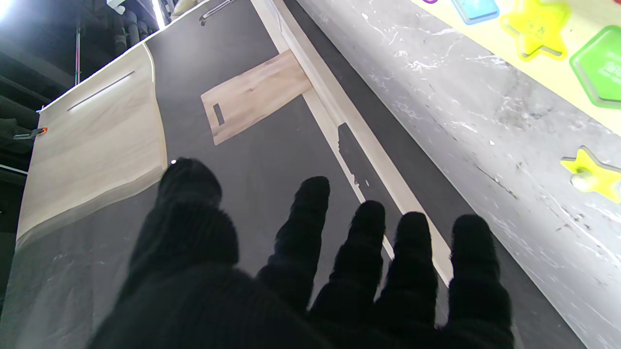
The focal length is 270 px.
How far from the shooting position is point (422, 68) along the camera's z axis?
308 millimetres

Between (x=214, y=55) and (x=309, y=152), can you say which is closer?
(x=309, y=152)

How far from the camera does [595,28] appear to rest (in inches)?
5.26

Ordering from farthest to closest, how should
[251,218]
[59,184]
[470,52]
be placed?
[59,184], [251,218], [470,52]

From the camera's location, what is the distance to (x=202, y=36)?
0.885 m

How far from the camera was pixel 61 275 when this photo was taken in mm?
646

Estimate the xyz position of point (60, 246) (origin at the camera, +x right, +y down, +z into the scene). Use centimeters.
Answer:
(-66.0, 19.8, 68.3)

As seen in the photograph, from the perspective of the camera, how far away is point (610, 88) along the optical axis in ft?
0.466

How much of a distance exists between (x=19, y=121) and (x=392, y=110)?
2.836 metres

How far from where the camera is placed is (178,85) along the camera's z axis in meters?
0.818

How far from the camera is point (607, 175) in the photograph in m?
0.172

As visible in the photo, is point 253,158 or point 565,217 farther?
point 253,158

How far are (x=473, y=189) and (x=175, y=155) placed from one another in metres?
0.684

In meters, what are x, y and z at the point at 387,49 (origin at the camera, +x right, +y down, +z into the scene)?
(0.102, -0.166, 0.361)

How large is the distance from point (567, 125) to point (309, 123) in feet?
1.652

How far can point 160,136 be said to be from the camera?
74.7 centimetres

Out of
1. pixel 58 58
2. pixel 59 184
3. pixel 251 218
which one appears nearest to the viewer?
pixel 251 218

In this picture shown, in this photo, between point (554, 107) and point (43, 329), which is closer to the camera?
point (554, 107)

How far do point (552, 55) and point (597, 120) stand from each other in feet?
0.158

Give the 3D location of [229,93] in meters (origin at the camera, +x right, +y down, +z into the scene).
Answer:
(-0.237, -0.221, 0.751)

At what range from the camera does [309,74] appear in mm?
695

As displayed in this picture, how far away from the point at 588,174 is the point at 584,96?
0.206 feet

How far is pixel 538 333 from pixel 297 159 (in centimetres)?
50.2
